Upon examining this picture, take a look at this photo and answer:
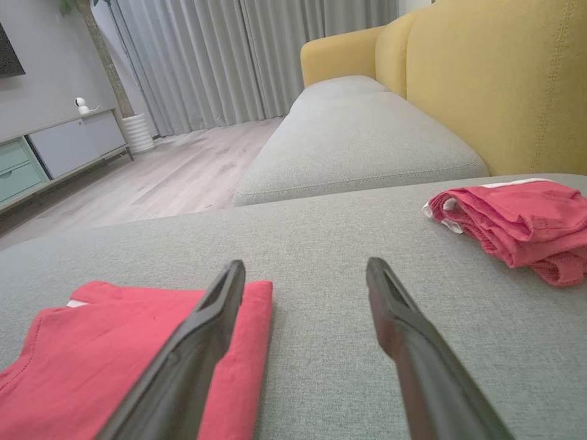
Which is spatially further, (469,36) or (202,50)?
(202,50)

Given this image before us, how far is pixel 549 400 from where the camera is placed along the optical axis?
0.155 metres

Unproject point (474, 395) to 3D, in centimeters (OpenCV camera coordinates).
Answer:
(3.5, 3.4, 5.4)

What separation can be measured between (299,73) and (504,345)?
3.727m

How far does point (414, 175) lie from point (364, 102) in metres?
0.725

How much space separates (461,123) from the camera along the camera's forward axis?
0.766 metres

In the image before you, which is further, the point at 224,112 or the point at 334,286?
the point at 224,112

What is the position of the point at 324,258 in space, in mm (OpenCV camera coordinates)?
(31, 39, 300)

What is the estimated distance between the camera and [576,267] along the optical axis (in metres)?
0.209

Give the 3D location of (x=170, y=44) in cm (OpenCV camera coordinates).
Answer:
(-137.9, -197.0, 353.8)

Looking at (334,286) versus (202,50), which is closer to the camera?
(334,286)

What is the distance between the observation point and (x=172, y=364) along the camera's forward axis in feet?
0.214

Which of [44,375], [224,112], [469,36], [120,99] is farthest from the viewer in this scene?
[224,112]

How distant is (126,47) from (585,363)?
453.2cm

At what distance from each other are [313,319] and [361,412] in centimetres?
7.7

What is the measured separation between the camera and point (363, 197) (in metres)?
0.436

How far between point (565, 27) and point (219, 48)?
12.066ft

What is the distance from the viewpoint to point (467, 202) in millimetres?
256

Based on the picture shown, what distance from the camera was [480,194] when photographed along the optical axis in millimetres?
255

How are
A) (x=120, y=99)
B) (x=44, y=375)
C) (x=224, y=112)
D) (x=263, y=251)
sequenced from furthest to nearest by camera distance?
1. (x=224, y=112)
2. (x=120, y=99)
3. (x=263, y=251)
4. (x=44, y=375)

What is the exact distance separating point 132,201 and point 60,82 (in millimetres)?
1659

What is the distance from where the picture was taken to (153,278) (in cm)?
32.9

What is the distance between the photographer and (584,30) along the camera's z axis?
0.414m
